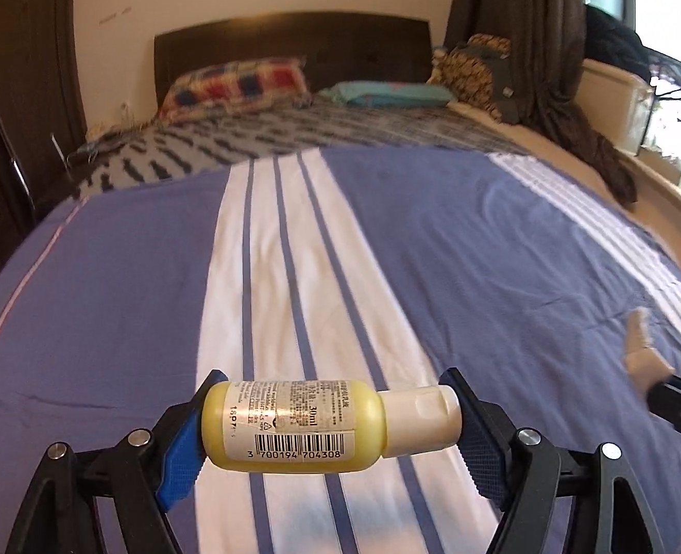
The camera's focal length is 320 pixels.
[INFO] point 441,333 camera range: 28.5 cm
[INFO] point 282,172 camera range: 59.8 cm
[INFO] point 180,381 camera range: 24.4 cm
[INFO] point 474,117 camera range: 118.9 cm
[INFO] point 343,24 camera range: 126.7 cm
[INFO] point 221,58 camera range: 124.5 cm
